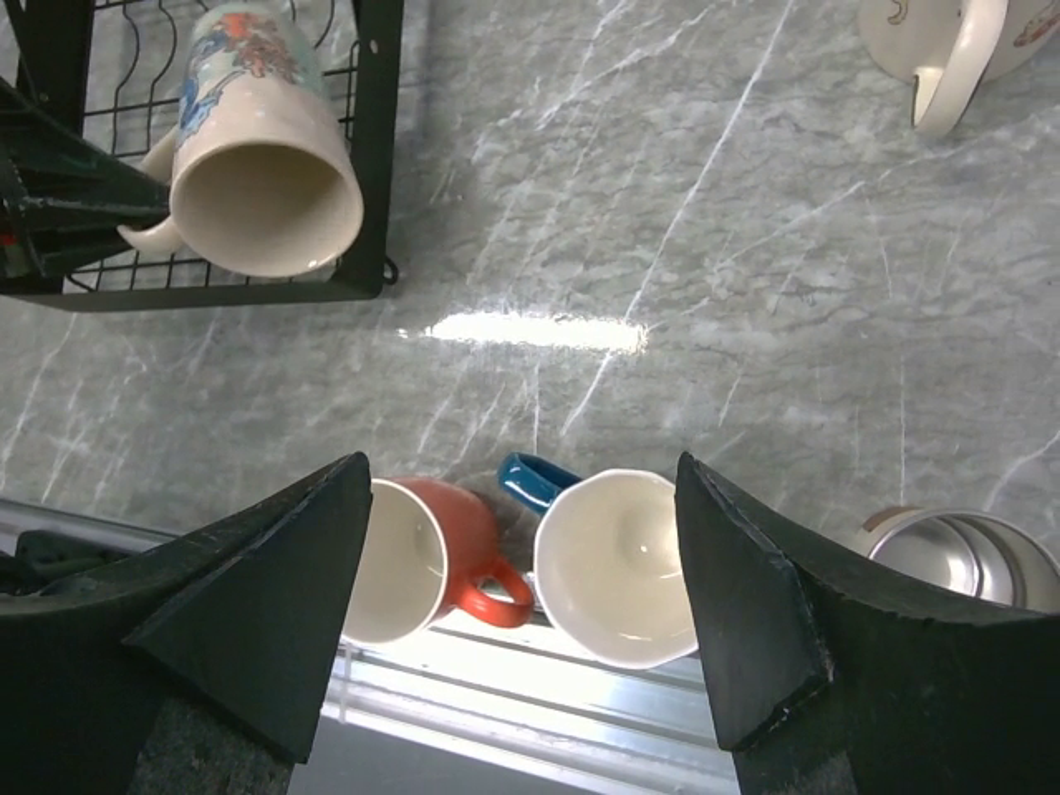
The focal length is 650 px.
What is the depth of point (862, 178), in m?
0.365
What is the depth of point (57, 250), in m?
0.349
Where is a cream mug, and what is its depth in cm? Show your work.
Position in the image: (252, 161)
Endpoints: (180, 121), (356, 184)
Span in pixels = √((356 − 180)² + (184 − 121)²) = 187 px
True span ≈ 9.0 cm
Depth = focal length × true span / span in pixels = 650 × 9.0 / 187 = 31.3 cm
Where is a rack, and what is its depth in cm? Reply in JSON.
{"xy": [101, 70], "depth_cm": 53.2}
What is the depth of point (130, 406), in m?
0.505
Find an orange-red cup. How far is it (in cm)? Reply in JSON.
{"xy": [428, 558], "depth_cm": 41.4}
